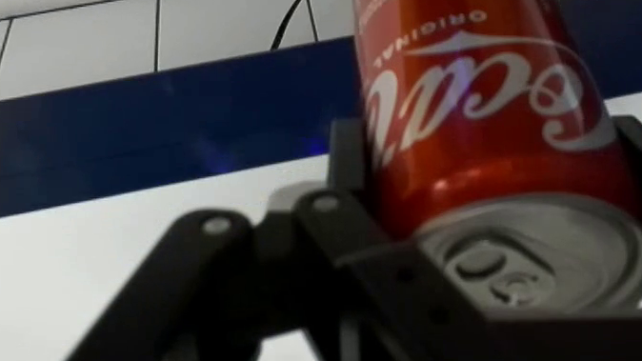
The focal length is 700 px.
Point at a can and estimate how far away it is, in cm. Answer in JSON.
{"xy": [501, 175], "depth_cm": 12.4}
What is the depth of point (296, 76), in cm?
31.2
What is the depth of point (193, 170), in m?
0.279
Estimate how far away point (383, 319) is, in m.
0.088
